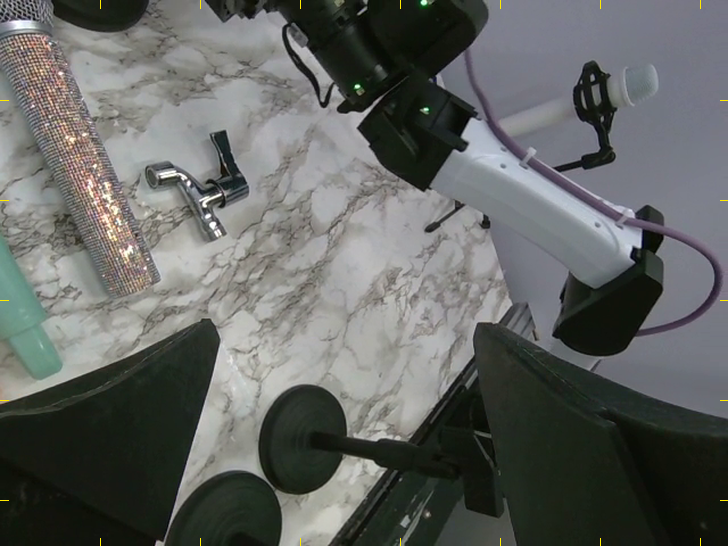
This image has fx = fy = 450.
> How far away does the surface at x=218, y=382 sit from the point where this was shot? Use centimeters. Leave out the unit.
40.9
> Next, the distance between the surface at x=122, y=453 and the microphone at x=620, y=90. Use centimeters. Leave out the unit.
67.6
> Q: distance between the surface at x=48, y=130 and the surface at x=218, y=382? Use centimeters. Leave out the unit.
23.9
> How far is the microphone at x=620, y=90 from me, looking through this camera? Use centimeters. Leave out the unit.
57.4
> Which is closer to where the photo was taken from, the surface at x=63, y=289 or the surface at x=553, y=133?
surface at x=63, y=289
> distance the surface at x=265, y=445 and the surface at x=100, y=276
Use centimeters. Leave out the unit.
21.3
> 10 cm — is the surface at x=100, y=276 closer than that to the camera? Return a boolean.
false
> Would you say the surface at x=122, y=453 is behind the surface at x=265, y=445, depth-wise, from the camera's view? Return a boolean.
false
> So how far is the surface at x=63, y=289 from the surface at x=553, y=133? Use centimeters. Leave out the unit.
74.6
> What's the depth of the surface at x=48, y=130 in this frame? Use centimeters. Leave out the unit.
30.2
